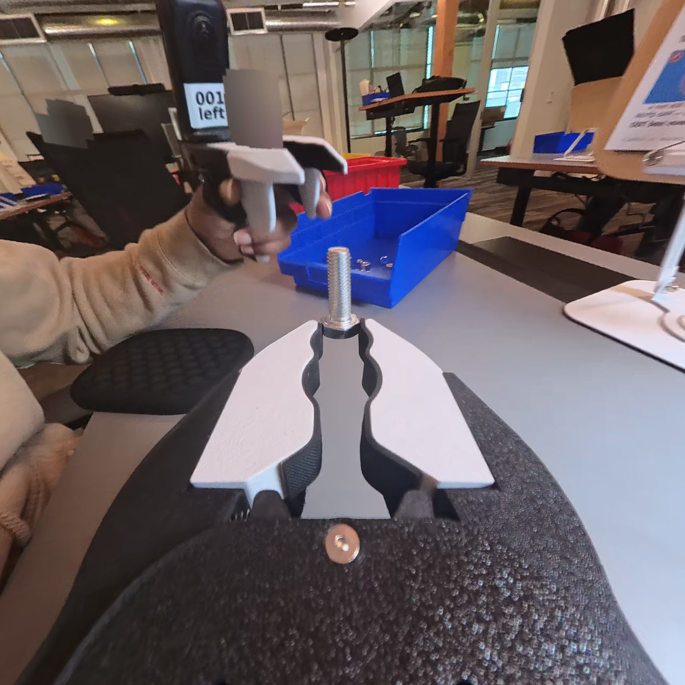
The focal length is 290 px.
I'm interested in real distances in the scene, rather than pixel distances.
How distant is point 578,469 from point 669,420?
97 millimetres

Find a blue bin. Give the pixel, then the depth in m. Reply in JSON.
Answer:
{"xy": [426, 255], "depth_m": 0.430}

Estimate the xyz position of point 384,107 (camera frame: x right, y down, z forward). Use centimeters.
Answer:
(43.6, -246.3, 301.2)

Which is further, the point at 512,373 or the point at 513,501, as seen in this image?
the point at 512,373

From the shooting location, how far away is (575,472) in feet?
0.653

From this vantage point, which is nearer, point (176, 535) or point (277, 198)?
point (176, 535)

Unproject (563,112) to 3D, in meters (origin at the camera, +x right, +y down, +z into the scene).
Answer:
(3.109, -3.234, 4.042)

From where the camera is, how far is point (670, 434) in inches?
8.44

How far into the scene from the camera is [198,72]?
221mm

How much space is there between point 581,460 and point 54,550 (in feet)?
1.197

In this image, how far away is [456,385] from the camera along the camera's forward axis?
9.0cm

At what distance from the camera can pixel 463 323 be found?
356mm

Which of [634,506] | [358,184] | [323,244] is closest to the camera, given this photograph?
[634,506]

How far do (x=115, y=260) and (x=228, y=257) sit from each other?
0.148 meters

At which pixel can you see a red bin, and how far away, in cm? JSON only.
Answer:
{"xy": [367, 174], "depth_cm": 77.3}

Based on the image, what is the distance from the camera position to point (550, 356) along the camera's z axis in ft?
0.965

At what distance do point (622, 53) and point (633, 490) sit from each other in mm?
2056

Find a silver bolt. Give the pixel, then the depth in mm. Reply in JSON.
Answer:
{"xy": [339, 285], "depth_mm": 118}

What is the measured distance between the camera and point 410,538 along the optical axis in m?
0.050

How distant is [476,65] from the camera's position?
188.72 inches

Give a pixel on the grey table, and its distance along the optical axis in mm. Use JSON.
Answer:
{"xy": [519, 370], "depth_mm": 282}
